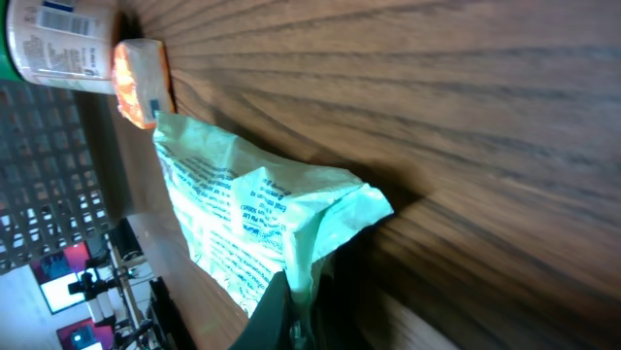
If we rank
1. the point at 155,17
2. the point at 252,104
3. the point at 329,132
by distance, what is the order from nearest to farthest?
the point at 329,132
the point at 252,104
the point at 155,17

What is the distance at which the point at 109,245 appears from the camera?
199.0 centimetres

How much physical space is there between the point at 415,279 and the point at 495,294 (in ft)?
0.067

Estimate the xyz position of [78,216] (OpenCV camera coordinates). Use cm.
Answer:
(-39.3, 7.3, 53.3)

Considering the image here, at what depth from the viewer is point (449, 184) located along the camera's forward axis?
6.9 cm

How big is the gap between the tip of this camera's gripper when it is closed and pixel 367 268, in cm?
2.0

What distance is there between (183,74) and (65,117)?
0.418 metres

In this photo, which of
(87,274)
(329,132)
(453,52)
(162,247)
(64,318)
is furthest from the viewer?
(64,318)

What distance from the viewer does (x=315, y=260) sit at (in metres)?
0.084

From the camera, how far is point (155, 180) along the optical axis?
1.097 ft

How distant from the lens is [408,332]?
0.091 meters

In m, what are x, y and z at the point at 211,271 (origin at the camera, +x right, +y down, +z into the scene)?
(-0.042, 0.042, 0.136)

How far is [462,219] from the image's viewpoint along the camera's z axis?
0.069 metres

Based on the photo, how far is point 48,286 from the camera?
188.9cm

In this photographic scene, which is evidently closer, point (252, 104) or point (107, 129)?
point (252, 104)

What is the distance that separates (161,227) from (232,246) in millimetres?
308

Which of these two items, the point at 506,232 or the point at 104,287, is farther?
the point at 104,287

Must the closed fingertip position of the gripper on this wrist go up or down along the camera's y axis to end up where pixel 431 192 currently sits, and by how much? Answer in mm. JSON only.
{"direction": "up", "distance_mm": 31}

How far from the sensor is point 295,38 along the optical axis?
9.8cm

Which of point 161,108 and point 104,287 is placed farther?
point 104,287

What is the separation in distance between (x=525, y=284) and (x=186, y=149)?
0.118m

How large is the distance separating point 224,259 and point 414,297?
0.071 metres

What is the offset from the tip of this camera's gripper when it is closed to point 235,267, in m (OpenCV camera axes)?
(-0.027, 0.000, 0.022)

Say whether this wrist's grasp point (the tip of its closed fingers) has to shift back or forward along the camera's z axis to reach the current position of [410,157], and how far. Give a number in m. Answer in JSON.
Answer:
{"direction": "back", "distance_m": 0.019}

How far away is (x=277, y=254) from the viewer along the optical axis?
9.3 cm

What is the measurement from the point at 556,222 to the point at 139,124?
0.222 m

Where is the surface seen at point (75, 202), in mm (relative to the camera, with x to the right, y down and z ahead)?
(-390, 48, 523)
